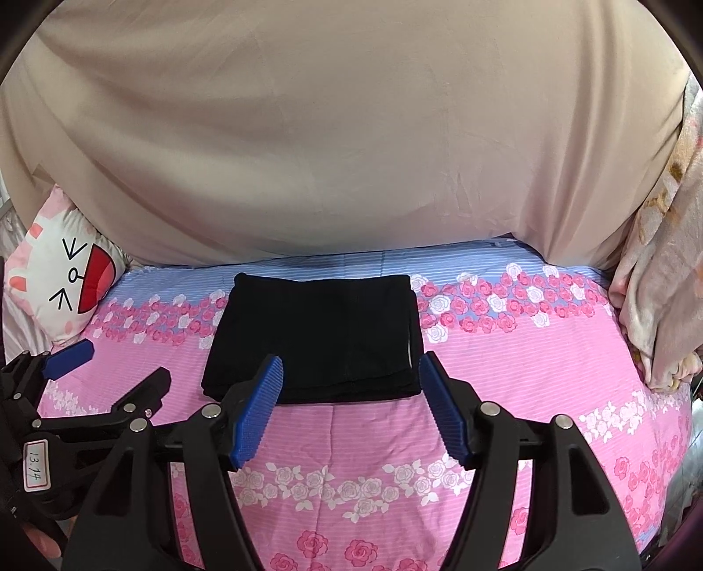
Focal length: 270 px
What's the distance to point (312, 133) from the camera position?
about 28.7 cm
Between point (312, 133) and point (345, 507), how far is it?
about 44.7 cm
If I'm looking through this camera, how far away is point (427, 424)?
about 30.9 cm
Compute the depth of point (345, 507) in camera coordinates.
about 24.2 cm
